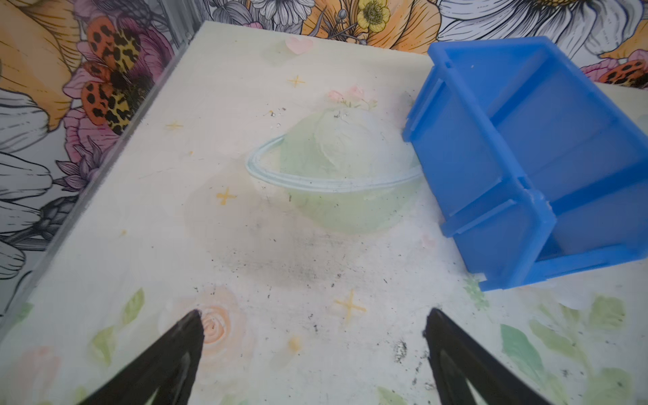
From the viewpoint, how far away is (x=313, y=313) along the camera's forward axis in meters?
0.235

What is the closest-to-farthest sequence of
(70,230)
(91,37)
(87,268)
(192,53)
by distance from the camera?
(87,268) < (70,230) < (91,37) < (192,53)

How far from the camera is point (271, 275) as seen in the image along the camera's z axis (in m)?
0.249

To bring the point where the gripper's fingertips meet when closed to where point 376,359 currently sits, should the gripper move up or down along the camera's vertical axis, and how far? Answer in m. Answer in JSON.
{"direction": "down", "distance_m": 0.098}

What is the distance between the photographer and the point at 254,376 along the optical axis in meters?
0.209

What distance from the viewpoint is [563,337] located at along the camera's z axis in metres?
0.237

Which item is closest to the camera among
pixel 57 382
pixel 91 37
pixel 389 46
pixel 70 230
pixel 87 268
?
pixel 57 382

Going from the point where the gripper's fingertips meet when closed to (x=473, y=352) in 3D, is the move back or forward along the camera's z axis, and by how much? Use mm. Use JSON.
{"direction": "back", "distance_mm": 23}

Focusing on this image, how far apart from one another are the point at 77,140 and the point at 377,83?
45.4cm

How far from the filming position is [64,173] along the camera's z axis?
298 millimetres

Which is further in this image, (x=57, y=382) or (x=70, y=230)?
(x=70, y=230)

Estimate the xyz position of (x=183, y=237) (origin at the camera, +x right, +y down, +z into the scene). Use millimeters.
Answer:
(-153, 44, 262)

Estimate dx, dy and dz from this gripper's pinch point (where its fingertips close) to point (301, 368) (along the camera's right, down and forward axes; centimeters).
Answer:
(-1.3, 10.1, 12.0)

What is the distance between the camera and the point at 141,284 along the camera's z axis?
9.33 inches

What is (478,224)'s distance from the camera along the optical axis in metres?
0.230

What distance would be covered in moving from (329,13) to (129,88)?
37.2cm

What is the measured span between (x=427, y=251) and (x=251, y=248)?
0.680 feet

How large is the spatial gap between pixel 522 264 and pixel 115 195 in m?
0.430

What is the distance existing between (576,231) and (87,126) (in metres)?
0.638

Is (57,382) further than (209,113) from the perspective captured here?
No

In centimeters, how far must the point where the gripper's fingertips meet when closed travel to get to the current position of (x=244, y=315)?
16.7

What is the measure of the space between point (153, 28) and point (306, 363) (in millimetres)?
550

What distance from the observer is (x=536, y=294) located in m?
0.255

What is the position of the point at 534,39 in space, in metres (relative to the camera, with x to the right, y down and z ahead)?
(0.262, -0.175, 0.272)

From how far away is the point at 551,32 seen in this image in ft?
1.288

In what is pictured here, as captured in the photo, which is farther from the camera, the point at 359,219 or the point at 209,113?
the point at 209,113

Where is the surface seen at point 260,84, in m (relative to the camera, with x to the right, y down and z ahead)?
(-0.096, -0.175, 0.384)
